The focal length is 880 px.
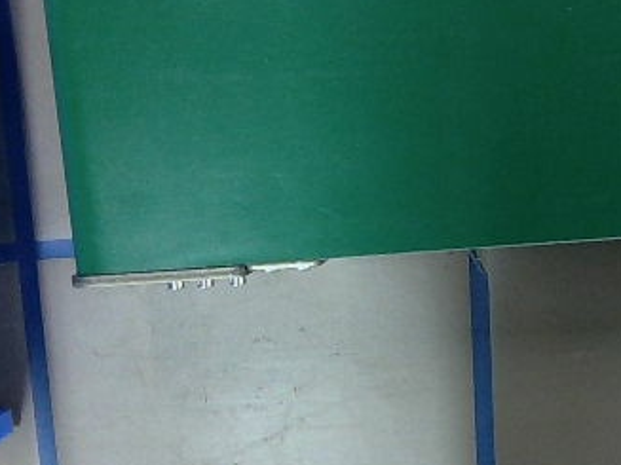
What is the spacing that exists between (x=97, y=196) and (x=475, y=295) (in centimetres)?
19.5

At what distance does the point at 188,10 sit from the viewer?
15.78 inches

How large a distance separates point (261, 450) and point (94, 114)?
0.198m

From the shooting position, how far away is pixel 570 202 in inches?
15.08

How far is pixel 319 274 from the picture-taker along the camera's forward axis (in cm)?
47.2

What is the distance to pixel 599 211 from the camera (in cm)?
38.2

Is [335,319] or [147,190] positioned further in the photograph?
[335,319]

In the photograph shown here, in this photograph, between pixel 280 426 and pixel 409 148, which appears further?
pixel 280 426

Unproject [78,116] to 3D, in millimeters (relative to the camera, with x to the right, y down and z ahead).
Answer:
(-101, -51, 410)

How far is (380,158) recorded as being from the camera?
39.4cm

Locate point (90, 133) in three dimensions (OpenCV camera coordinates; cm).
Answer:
(-9.7, -4.3, 41.0)

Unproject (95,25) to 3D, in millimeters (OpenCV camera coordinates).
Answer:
(-92, -90, 406)

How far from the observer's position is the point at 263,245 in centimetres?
40.3

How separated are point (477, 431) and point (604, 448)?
7.0 centimetres

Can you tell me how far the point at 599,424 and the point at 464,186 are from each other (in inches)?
6.54

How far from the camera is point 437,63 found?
0.388 meters

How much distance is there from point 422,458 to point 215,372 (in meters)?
0.122

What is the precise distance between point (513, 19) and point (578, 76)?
38 mm

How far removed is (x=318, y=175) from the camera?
1.305 feet

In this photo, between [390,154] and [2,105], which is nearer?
[390,154]

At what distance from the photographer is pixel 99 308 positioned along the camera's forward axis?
0.488 m
